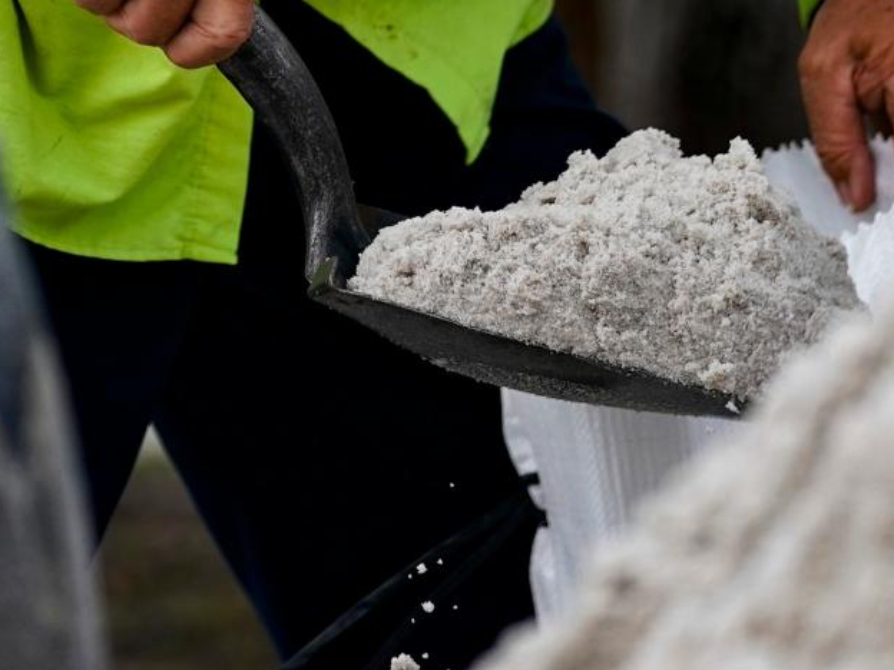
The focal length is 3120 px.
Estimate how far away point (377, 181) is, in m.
1.962
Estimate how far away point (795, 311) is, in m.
1.748
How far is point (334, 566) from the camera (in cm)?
200.1
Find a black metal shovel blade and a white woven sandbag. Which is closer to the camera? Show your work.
Black metal shovel blade: pixel (520, 361), depth ≈ 174.7 cm
White woven sandbag: pixel (656, 443), depth ≈ 194.2 cm
Compare the depths: 174.7 < 194.2
Closer: black metal shovel blade
